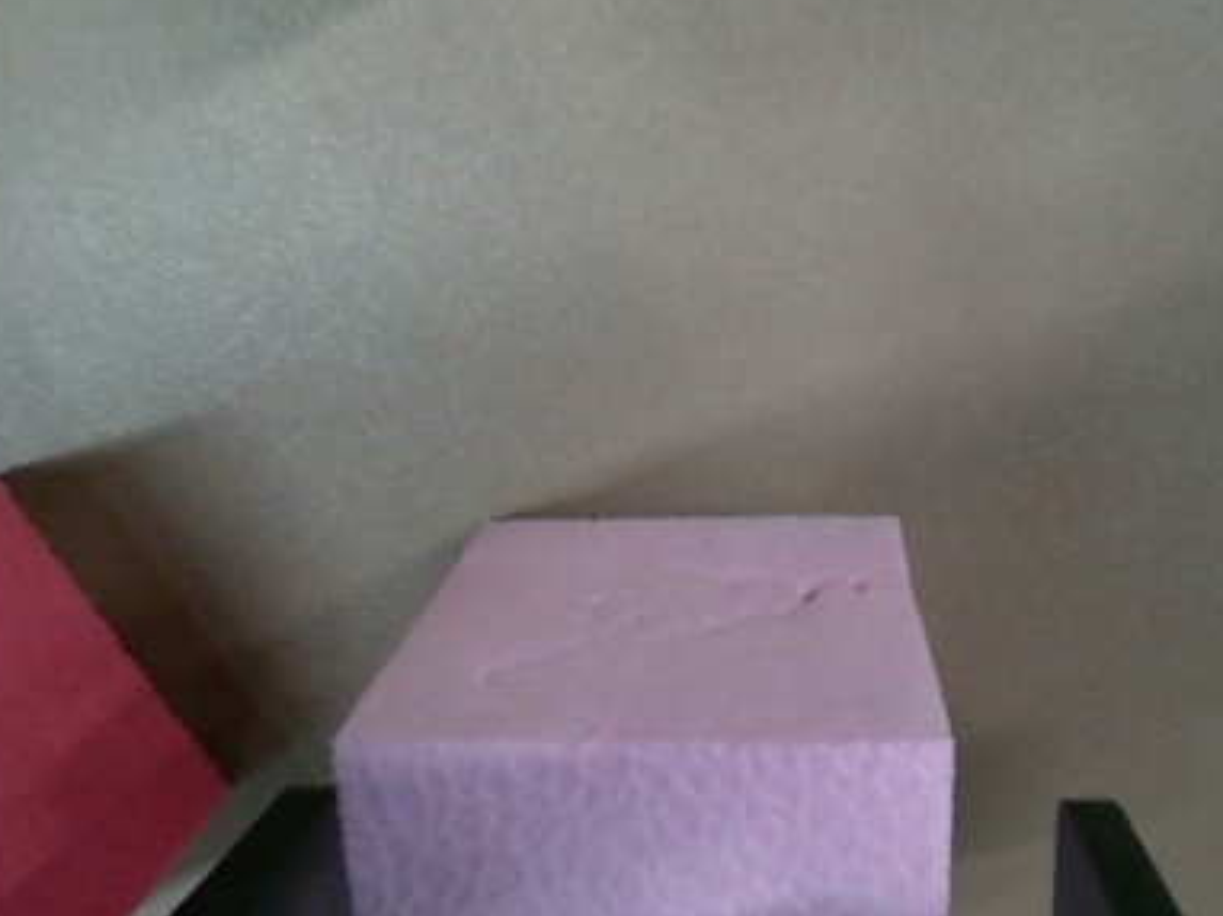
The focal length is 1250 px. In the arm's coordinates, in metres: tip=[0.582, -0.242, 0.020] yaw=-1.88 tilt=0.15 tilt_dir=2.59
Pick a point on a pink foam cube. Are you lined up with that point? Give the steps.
Pink foam cube: pixel (661, 853)
Where the gripper would land: (703, 867)
Gap right in the image: about 0.000 m
Gap up in the image: about 0.027 m
Image right, in the arm's axes = (cos(yaw), sin(yaw)) = (cos(-1.88), sin(-1.88)) = (-0.304, -0.953)
Image up, in the arm's axes = (-sin(yaw), cos(yaw)) = (0.953, -0.304)
Move = gap right * image right + gap up * image up = 0.000 * (-0.304, -0.953) + 0.027 * (0.953, -0.304) = (0.026, -0.008) m
Target = tip + move = (0.582, -0.242) + (0.026, -0.008) = (0.608, -0.250) m
Distance to move = sqrt(0.026^2 + (-0.008)^2) = 0.027 m
Lined up (within 0.02 m)? 0.027 >= 0.02, so no
